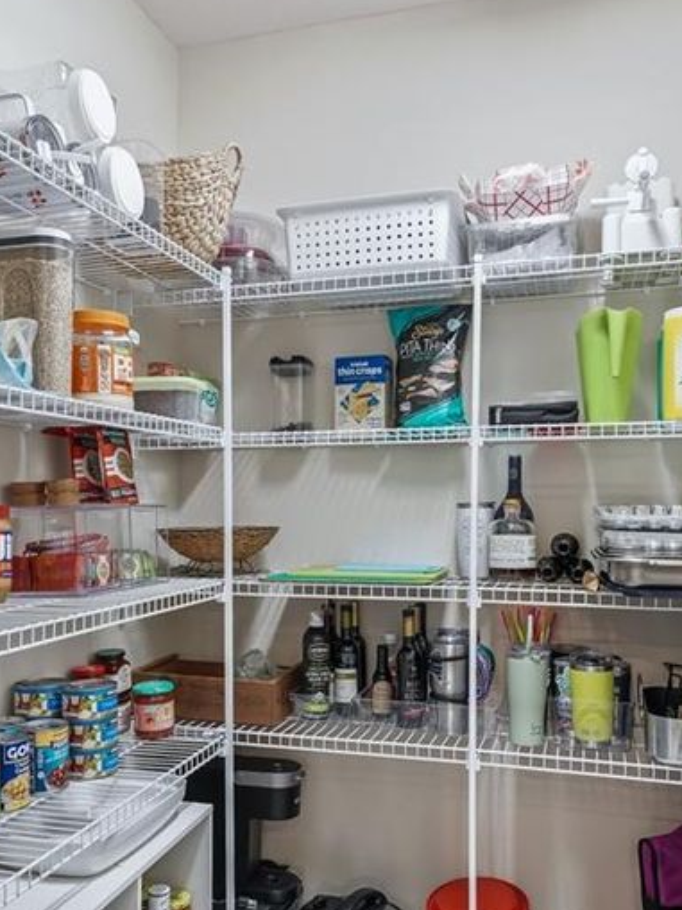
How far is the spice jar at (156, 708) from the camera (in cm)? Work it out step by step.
Endpoints: (154, 677), (154, 739)
Real span ≈ 14.3 cm
Span in pixels = 739 − 677 = 62 px
Focal length ≈ 800 px
Distance from the camera = focal length × real span / span in pixels = 800 × 14.3 / 62 = 184.5 cm
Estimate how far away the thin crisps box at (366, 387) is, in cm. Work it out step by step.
Endpoints: (362, 354), (362, 430)
Real span ≈ 20.2 cm
Span in pixels = 430 − 354 = 76 px
Distance from the camera = focal length × real span / span in pixels = 800 × 20.2 / 76 = 212.6 cm
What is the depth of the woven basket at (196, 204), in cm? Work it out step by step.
Endpoints: (206, 150), (206, 263)
Real span ≈ 25.7 cm
Span in pixels = 263 − 150 = 113 px
Distance from the camera = focal length × real span / span in pixels = 800 × 25.7 / 113 = 181.9 cm
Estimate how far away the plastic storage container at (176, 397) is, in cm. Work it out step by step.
Endpoints: (133, 388), (219, 404)
Real span ≈ 21.2 cm
Span in pixels = √((219 − 133)² + (404 − 388)²) = 87 px
Distance from the camera = focal length × real span / span in pixels = 800 × 21.2 / 87 = 194.9 cm
